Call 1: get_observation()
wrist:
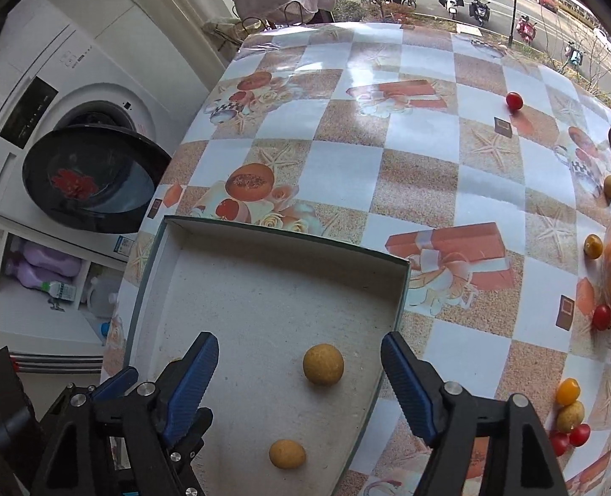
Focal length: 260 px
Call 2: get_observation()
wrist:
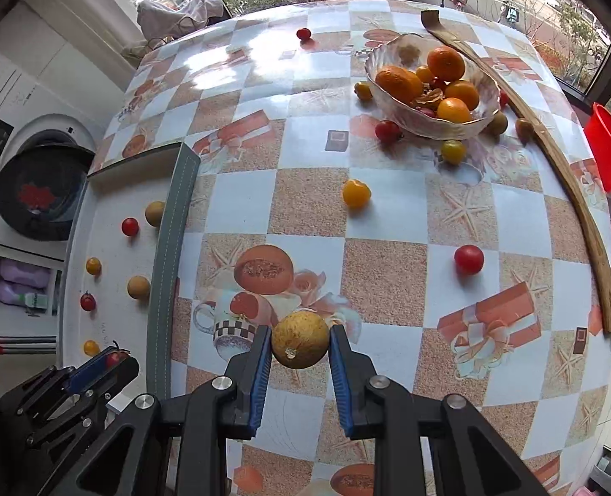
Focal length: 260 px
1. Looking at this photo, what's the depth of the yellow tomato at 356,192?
19.1 centimetres.
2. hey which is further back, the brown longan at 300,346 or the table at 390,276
The table.
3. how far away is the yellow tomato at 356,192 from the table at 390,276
6.7 centimetres.
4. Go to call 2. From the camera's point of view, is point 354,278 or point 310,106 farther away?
Point 310,106.
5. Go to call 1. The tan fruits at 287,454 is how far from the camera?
13.1 centimetres.
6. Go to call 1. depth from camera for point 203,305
20.6 centimetres.
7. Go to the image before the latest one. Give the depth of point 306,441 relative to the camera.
14.8 centimetres.
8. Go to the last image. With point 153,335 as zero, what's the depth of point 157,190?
7.1 centimetres.
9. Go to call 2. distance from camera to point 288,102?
25.0 centimetres.
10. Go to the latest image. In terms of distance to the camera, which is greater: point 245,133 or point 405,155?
Point 245,133.
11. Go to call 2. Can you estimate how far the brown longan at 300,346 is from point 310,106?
23.5 centimetres.
